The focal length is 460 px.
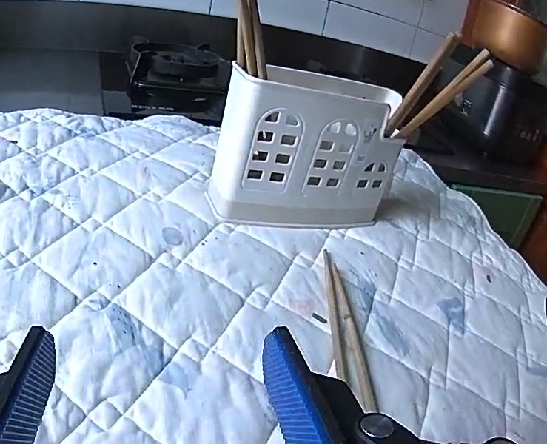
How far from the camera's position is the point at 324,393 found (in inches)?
3.67

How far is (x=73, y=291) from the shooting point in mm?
304

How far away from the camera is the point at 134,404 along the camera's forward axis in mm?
242

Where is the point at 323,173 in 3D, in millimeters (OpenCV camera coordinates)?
(50, -47, 444)

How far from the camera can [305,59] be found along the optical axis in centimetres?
120.0

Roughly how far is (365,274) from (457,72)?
0.88 metres

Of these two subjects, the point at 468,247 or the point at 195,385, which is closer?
the point at 195,385

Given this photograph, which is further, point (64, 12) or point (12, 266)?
point (64, 12)

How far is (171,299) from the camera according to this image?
326mm

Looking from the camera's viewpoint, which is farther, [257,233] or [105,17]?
[105,17]

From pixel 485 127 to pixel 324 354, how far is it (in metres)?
0.92

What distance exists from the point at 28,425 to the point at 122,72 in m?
0.87

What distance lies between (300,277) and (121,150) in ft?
0.87

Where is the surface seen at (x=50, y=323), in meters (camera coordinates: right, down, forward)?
(-0.145, 0.068, 0.272)

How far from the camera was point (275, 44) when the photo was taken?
114.9cm

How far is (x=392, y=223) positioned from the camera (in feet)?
1.76

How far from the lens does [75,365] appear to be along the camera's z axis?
0.820 ft

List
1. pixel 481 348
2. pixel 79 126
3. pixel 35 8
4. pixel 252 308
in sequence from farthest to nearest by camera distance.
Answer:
pixel 35 8, pixel 79 126, pixel 481 348, pixel 252 308

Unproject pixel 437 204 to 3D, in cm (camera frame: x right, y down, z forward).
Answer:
(23.6, -2.4, 62.5)

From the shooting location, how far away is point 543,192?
42.67 inches

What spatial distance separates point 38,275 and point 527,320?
19.16 inches

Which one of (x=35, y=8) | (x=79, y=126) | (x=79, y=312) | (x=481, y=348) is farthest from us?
(x=35, y=8)

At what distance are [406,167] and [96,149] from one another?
0.47 metres
